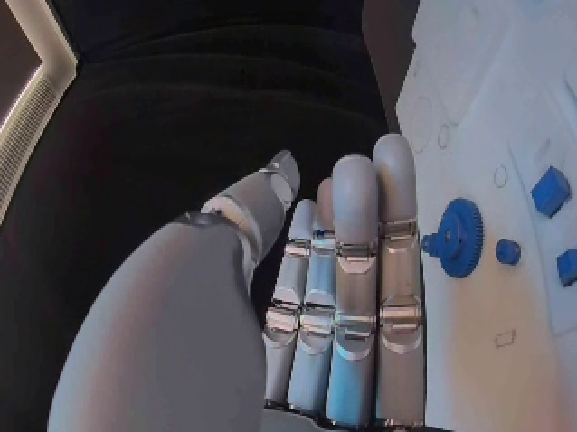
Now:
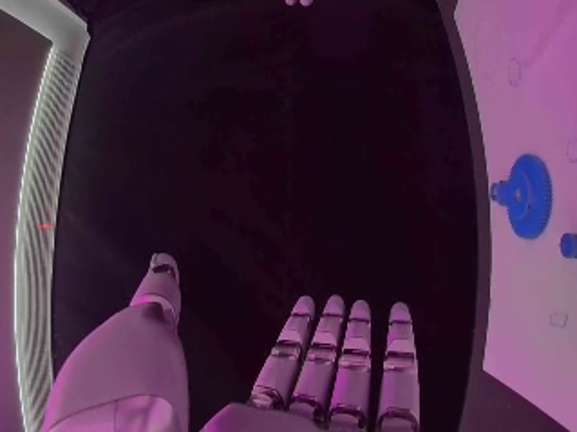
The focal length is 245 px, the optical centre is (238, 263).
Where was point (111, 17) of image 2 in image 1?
[100, 64]
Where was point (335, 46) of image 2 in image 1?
[292, 140]
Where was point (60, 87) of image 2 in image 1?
[35, 109]
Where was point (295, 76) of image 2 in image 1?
[251, 160]
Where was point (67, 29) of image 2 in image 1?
[59, 58]
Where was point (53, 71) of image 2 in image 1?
[34, 90]
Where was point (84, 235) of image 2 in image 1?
[19, 262]
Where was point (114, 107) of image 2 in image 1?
[80, 147]
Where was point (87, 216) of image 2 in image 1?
[28, 243]
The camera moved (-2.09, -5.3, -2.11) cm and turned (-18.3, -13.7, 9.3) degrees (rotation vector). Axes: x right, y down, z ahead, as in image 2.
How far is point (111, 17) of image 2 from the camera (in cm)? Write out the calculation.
In image 1: (100, 64)
Lens distortion: too large to triangulate
Estimated depth ≈ 108.5 cm
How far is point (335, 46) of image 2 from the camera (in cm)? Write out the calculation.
In image 1: (292, 140)
Lens distortion: too large to triangulate
Estimated depth ≈ 52.2 cm
